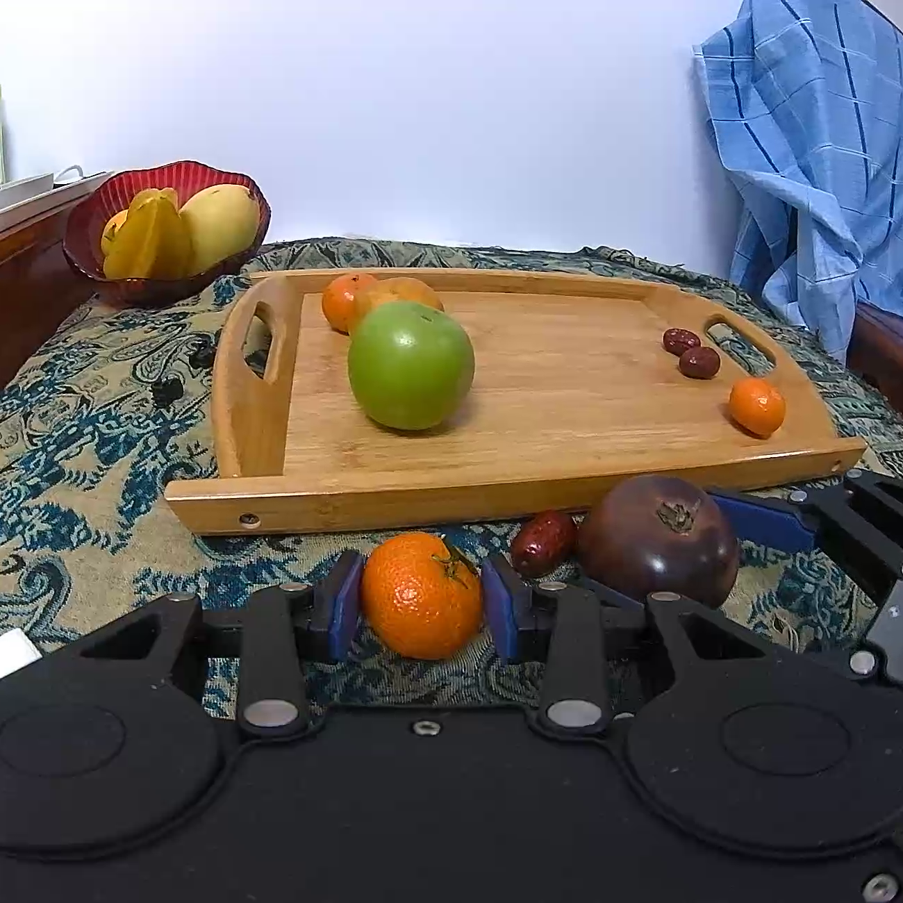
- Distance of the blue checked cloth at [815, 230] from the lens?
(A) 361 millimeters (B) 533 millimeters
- B
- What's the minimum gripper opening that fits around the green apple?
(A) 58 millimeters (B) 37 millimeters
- A
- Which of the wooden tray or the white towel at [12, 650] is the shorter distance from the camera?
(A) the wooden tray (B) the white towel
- B
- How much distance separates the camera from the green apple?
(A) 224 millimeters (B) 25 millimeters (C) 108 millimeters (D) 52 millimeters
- A
